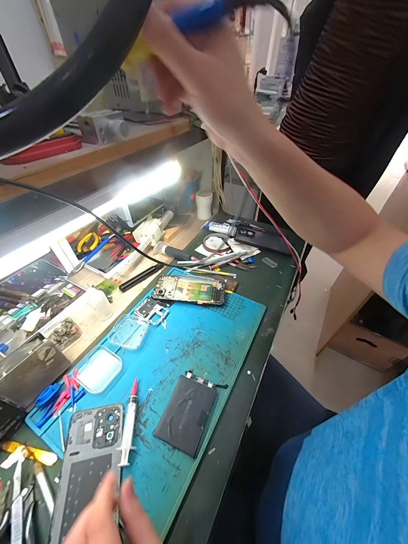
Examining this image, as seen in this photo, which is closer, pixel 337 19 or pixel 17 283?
pixel 17 283

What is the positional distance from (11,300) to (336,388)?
1.395 m

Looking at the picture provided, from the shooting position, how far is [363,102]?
0.599 meters

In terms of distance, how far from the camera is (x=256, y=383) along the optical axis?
350mm

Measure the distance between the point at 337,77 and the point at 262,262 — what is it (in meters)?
0.566

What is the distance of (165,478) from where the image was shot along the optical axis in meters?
0.268

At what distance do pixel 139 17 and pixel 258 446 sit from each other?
702 mm

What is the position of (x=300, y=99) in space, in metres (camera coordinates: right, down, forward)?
(0.342, -0.611, 0.742)

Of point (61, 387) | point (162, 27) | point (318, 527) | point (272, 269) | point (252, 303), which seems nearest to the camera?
point (162, 27)

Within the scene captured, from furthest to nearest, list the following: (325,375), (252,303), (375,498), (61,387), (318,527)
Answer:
(325,375) → (252,303) → (61,387) → (318,527) → (375,498)

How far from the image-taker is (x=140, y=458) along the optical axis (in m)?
0.282

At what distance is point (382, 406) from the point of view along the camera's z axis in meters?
0.256

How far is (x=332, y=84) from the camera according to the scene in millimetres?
614

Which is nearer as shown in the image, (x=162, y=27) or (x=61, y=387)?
(x=162, y=27)

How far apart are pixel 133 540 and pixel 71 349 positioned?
0.956 ft

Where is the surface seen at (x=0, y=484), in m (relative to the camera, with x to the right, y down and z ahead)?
(-0.256, 0.267, 0.264)

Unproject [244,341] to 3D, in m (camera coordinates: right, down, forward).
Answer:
(0.077, 0.133, 0.400)

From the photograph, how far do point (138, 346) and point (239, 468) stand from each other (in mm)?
368

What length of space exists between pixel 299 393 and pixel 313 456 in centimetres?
30.5

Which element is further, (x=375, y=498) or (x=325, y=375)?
(x=325, y=375)

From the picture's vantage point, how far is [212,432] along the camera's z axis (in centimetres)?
30.2

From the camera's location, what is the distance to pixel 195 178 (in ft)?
2.164

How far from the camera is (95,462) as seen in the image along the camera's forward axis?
0.275 m
